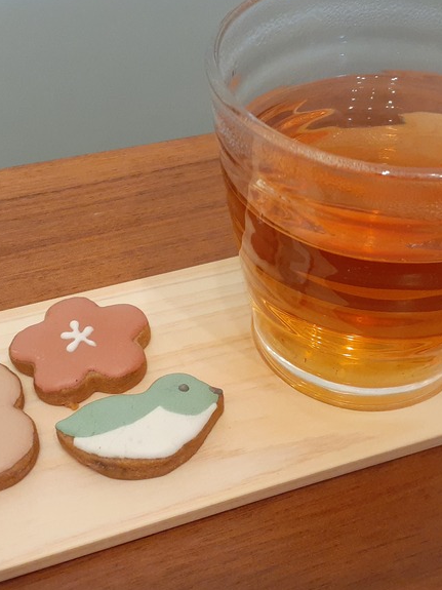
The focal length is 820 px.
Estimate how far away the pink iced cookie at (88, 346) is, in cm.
25.0
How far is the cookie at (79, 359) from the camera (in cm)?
25.0
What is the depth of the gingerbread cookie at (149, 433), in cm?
22.9
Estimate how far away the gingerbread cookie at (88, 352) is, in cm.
25.0
